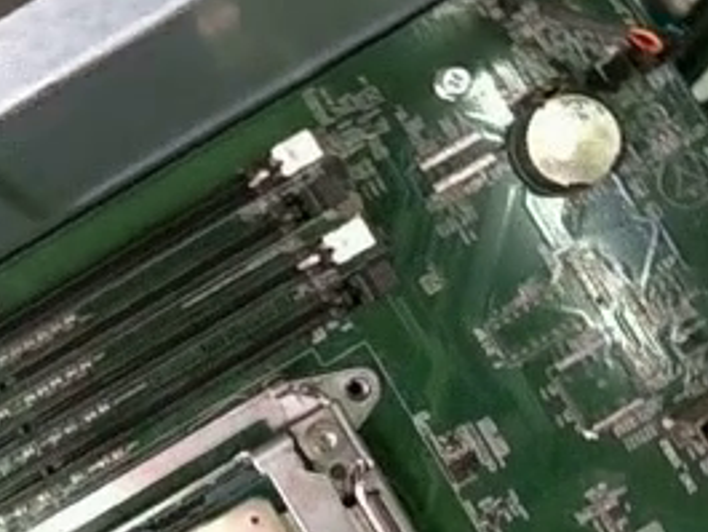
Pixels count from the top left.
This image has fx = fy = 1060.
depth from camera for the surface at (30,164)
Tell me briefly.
15.6 cm.

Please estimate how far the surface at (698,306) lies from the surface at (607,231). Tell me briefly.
I'd say 2.5 cm.

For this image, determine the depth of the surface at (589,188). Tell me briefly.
I'd say 24.2 cm.

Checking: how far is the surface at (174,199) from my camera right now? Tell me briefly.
That's 22.7 cm.

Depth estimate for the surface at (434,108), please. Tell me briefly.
It's about 23.8 cm away.

